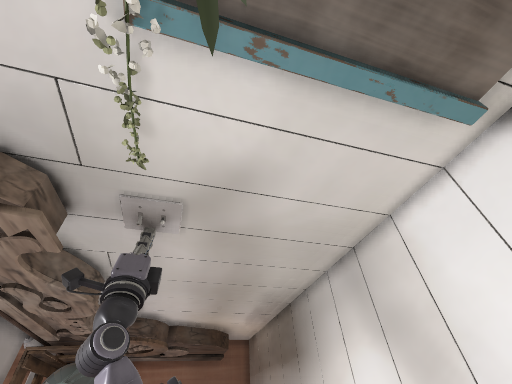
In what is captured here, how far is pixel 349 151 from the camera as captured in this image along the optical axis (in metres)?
0.43

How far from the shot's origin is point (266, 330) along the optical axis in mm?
1207

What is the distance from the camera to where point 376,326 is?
563 millimetres

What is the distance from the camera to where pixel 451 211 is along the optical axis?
1.447 ft

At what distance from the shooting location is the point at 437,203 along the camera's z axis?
46.9 cm

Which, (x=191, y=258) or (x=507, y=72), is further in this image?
(x=191, y=258)

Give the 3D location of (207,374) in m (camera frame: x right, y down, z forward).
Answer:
(-0.253, 0.954, 1.287)

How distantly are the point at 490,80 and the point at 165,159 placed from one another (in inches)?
18.88

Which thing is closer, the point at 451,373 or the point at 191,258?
the point at 451,373

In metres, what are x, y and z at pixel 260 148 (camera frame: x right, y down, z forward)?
(0.008, -0.073, 0.412)

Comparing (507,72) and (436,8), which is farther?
(507,72)

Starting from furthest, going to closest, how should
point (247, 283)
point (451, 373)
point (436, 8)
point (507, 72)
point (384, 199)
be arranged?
point (247, 283) → point (384, 199) → point (451, 373) → point (507, 72) → point (436, 8)

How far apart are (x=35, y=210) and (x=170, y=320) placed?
2.956 feet

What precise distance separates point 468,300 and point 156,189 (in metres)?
0.56

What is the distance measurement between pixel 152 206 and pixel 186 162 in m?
0.14

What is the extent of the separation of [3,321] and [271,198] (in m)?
0.91

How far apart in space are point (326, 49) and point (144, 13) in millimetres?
195

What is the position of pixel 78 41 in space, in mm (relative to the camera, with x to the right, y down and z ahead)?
(-205, -174, 285)

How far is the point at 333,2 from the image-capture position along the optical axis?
9.94 inches

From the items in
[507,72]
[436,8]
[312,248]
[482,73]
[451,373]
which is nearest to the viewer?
[436,8]

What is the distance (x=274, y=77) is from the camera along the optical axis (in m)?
0.33

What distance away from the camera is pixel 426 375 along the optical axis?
43.8 cm

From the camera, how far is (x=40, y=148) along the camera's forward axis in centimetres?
39.1
